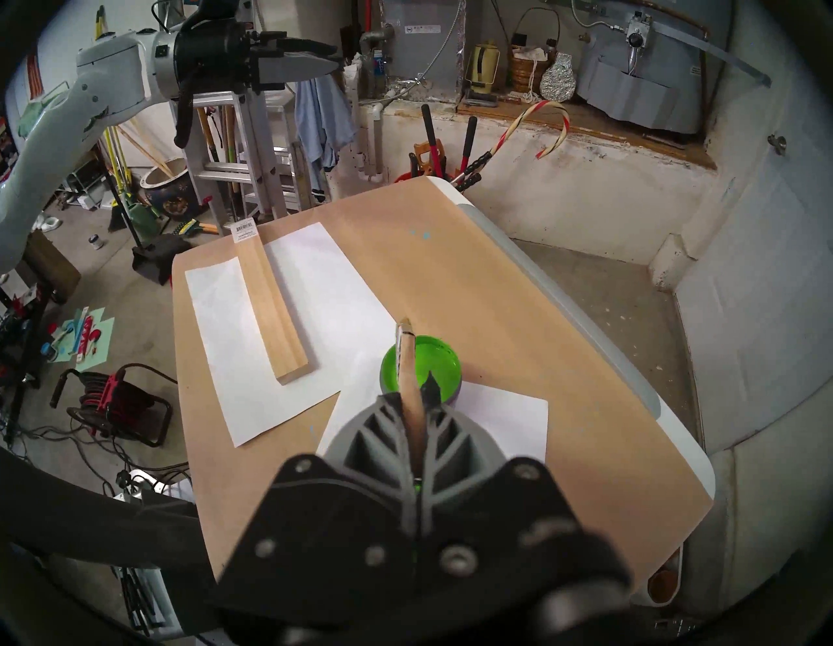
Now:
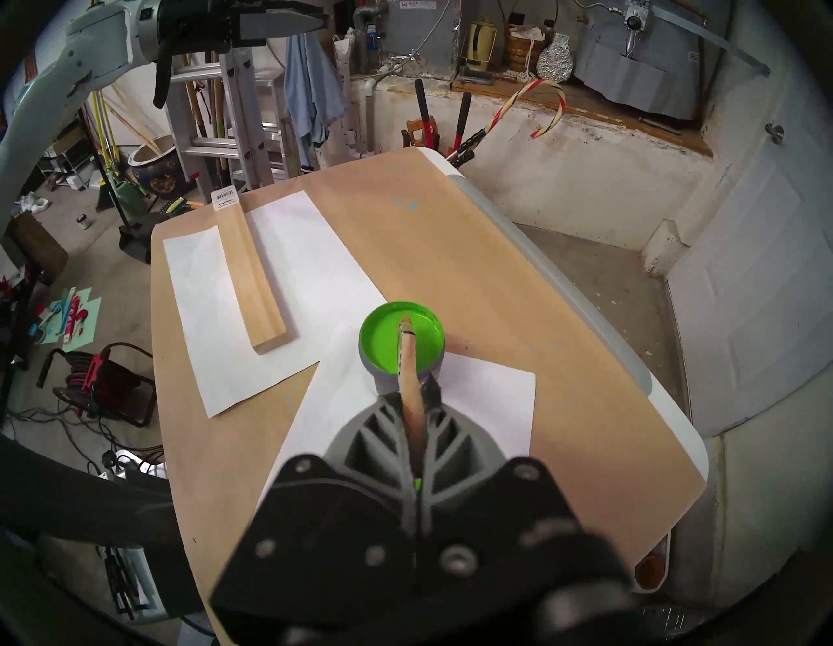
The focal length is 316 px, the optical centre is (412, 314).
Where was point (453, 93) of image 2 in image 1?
[459, 116]
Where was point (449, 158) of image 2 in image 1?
[457, 181]
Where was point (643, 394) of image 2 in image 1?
[651, 417]
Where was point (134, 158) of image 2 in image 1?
[147, 180]
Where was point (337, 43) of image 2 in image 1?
[345, 69]
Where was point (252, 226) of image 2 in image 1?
[272, 258]
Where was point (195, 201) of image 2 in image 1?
[207, 223]
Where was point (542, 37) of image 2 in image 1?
[544, 57]
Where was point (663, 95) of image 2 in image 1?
[666, 110]
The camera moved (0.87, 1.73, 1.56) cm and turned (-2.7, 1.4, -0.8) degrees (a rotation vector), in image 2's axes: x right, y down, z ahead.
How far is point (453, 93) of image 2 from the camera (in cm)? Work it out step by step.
Same point in image 1: (459, 116)
Lens distortion: too large to triangulate
Estimated depth ≈ 119.4 cm
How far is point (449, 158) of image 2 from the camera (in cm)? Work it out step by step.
Same point in image 1: (457, 181)
Lens distortion: small
With the camera's turn undone = (457, 181) rotated by (2.7, -1.4, 0.8) degrees = (452, 164)
Parallax in y = 164 − 158 = 6 px, too small to triangulate
Estimated depth ≈ 116.8 cm
